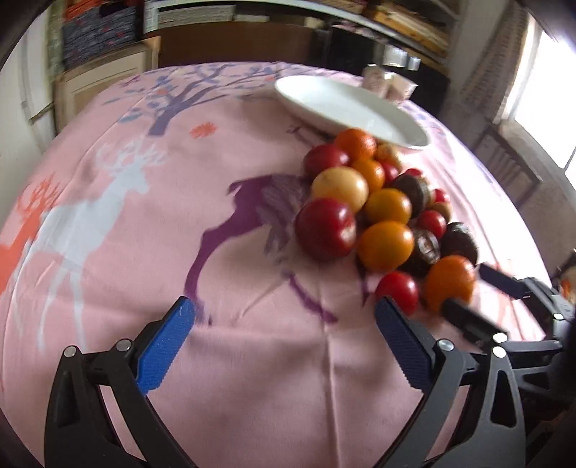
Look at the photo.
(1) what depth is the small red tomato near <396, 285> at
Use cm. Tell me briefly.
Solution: 12.2 centimeters, roughly.
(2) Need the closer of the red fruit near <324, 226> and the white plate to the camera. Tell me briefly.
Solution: That's the red fruit.
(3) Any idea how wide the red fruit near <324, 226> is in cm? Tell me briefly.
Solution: Maybe 3.9 centimeters.
